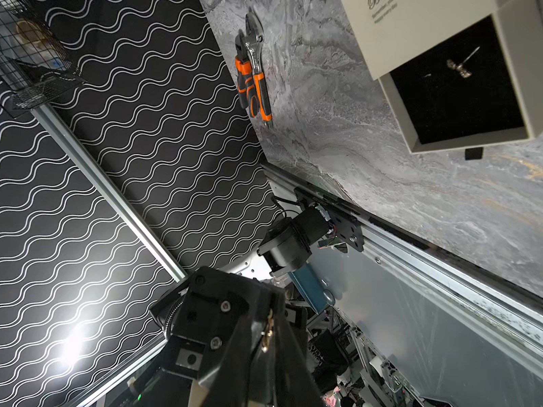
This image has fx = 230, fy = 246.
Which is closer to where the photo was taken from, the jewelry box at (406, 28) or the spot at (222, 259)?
jewelry box at (406, 28)

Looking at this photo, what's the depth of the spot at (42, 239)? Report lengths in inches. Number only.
20.7

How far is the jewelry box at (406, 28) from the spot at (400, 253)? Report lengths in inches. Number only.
10.9

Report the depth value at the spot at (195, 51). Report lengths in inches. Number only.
21.7

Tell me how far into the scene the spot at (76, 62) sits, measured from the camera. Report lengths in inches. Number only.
18.2

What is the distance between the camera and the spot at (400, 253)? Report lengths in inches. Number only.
13.3

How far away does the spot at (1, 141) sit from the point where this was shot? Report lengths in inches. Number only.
17.5

